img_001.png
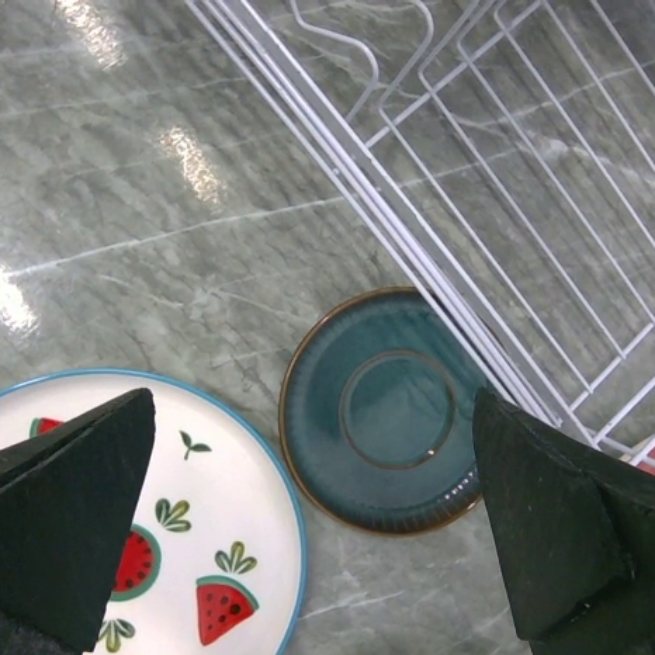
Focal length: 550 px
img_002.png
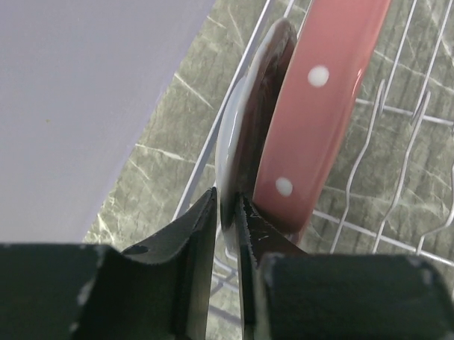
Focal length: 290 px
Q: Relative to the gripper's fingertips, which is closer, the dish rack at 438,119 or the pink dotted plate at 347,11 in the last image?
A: the pink dotted plate
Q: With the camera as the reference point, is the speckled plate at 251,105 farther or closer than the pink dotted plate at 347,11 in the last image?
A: farther
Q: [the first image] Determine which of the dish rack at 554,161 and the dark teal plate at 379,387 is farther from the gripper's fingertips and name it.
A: the dish rack
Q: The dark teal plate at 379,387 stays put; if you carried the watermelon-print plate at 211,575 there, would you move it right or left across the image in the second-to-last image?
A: right
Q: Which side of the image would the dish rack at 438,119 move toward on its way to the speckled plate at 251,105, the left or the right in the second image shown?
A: left
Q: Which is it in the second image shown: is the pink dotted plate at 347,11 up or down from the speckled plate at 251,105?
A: up
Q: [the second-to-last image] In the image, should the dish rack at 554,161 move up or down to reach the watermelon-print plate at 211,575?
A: down
